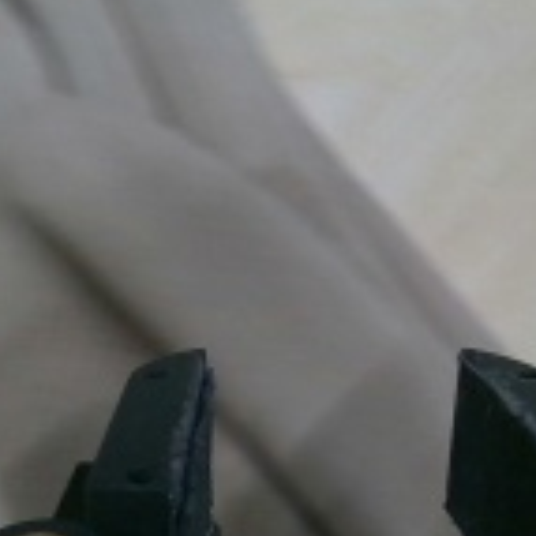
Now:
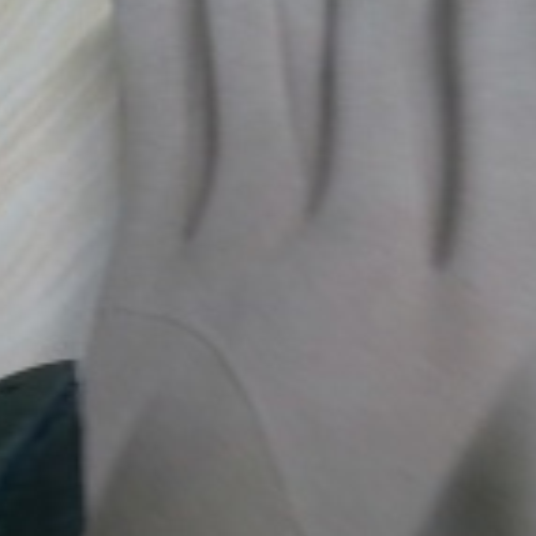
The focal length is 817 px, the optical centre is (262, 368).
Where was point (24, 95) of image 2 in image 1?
out of view
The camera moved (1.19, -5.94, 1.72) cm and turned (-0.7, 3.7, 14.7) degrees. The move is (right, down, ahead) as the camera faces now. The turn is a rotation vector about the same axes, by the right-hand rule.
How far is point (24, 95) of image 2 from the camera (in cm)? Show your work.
Match in image 1: out of view, so can't triangulate
Depth ≈ 18.3 cm
